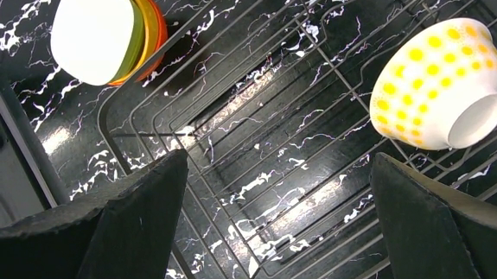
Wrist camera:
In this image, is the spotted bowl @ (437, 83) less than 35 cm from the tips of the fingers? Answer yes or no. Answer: yes
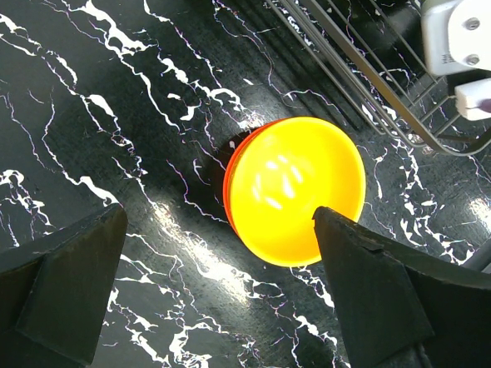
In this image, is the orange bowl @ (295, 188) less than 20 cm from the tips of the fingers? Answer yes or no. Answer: yes
